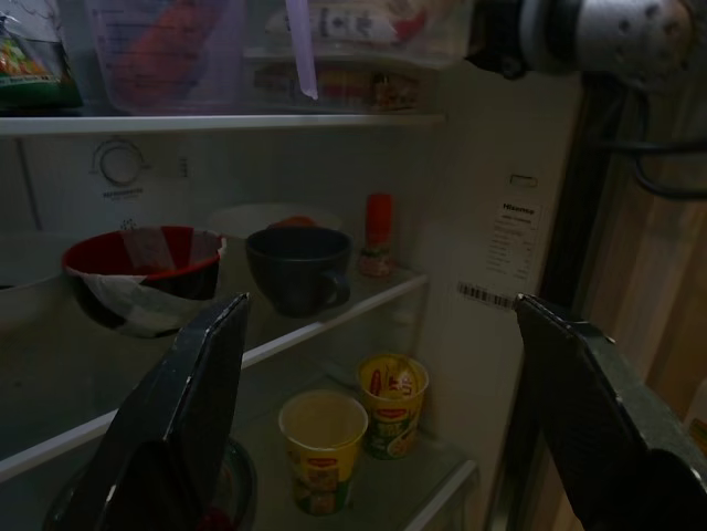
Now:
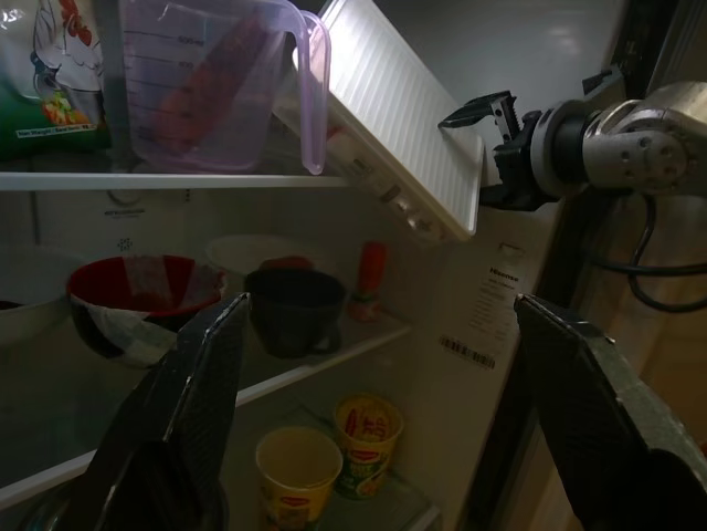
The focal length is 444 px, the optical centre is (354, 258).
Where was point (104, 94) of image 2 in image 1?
[65, 48]
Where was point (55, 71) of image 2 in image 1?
[3, 19]
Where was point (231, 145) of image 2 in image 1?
[206, 89]
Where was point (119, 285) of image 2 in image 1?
[119, 259]
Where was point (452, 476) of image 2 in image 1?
[485, 427]
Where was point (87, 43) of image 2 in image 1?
out of view
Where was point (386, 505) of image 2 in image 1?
[419, 462]
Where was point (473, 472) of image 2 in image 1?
[506, 421]
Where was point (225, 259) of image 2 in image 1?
[229, 228]
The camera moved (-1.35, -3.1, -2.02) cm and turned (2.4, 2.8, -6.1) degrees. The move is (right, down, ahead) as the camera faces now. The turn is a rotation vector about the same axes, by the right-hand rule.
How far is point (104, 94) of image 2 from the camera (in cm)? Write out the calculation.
In image 1: (65, 48)
Lens distortion: small
With the camera's turn undone = (65, 48) rotated by (-2.4, -2.8, 6.1) degrees = (63, 33)
Disparity in y = 33 - 94 = -61 px
Pixels from centre = 33 - 258 = -225 px
Depth = (focal length · move down - pixels from centre · move ahead) / disparity = (444 · (-3.1) - (-225) · (-2.02)) / (-61) = (-1376.4 - 454.5) / (-61) = -1830.9 / (-61) = 30.0 cm
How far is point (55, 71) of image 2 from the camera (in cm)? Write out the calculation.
In image 1: (3, 19)
Lens distortion: small
With the camera's turn undone = (3, 19) rotated by (-2.4, -2.8, 6.1) degrees = (3, -4)
Disparity in y = -4 - 71 = -75 px
Pixels from centre = -4 - 258 = -262 px
Depth = (focal length · move down - pixels from centre · move ahead) / disparity = (444 · (-3.1) - (-262) · (-2.02)) / (-75) = (-1376.4 - 529.24) / (-75) = -1905.64 / (-75) = 25.4 cm
